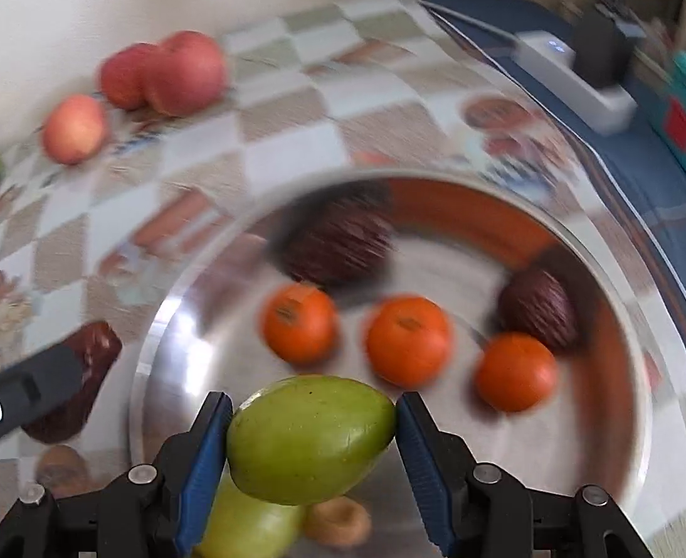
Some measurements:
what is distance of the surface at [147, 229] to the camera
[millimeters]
238mm
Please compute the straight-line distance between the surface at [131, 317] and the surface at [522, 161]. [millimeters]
268mm
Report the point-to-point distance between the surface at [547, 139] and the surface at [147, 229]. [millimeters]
284mm
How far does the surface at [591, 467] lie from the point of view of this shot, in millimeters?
130mm
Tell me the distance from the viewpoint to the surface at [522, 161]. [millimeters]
226mm
